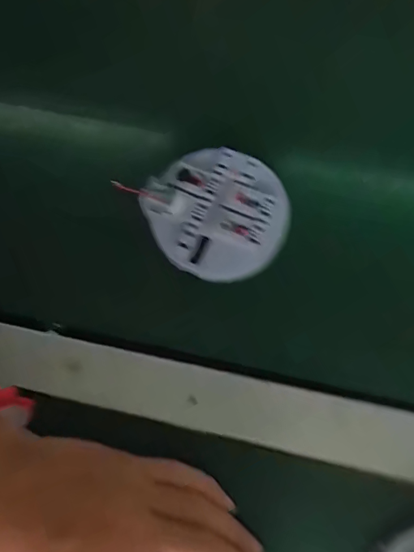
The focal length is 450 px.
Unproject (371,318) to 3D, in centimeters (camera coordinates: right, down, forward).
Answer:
(22.3, 5.7, 60.6)

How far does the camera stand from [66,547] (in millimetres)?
235

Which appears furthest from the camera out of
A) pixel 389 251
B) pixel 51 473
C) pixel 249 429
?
pixel 389 251

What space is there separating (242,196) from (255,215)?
18mm

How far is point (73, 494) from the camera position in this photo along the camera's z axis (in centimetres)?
25.9

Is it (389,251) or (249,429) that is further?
(389,251)

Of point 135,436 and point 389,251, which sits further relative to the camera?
point 389,251

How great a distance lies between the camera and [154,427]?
30.6cm

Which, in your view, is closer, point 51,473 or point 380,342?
point 51,473

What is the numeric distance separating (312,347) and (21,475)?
0.43 meters

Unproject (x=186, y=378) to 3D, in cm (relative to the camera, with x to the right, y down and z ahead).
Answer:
(-1.4, 7.0, 31.1)

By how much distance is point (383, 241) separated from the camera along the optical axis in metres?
0.58

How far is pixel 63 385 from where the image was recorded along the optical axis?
0.32m

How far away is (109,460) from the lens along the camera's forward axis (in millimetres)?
283

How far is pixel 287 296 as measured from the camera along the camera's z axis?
1.930 feet

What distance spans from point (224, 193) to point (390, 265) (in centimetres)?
34.7

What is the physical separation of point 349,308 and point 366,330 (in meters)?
0.04

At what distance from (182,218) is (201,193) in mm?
26

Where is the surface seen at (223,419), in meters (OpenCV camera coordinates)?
(0.011, 0.094, 0.301)

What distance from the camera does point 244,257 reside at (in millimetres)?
330

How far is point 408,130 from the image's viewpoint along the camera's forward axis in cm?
51.7

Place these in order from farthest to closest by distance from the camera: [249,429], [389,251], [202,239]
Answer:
1. [389,251]
2. [202,239]
3. [249,429]
